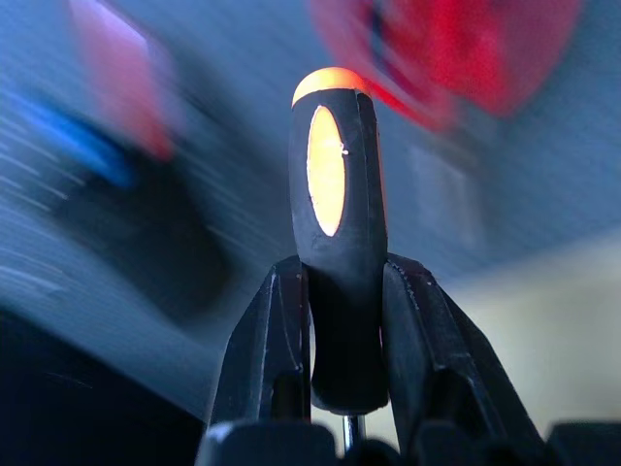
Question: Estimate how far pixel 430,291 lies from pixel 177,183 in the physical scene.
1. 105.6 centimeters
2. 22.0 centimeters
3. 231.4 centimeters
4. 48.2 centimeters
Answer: 2

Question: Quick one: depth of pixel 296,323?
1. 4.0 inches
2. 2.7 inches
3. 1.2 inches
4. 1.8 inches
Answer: 2

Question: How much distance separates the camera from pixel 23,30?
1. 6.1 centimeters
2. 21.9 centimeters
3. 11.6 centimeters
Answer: 2

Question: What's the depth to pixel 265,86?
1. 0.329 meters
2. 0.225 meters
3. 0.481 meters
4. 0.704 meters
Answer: 2

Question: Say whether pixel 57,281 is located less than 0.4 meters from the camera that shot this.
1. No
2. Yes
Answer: 2

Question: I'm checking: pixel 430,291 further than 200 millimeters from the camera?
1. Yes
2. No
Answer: 2

